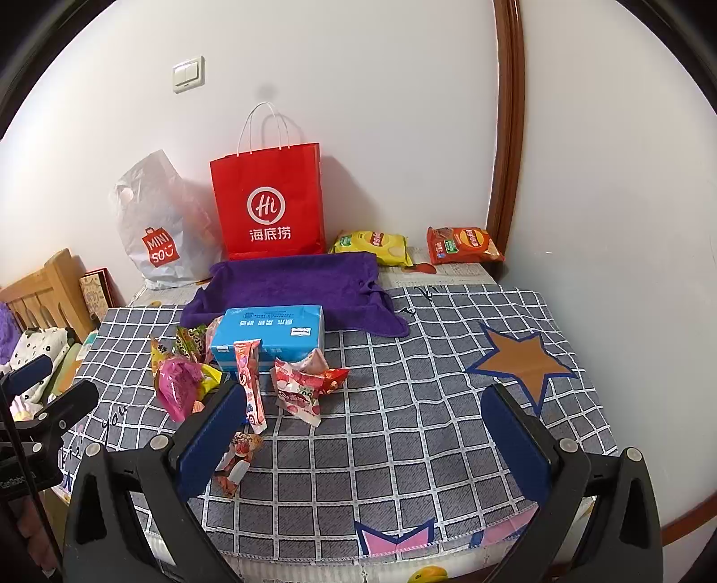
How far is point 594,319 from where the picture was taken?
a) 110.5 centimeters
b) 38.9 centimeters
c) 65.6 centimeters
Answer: b
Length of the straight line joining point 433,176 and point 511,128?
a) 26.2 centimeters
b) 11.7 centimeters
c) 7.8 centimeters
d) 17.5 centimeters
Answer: a
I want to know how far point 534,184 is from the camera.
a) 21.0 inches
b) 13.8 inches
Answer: a
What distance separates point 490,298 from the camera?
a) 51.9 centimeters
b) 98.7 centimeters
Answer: a
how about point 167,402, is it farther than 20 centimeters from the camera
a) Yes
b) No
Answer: a
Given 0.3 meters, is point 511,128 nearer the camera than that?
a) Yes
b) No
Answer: b
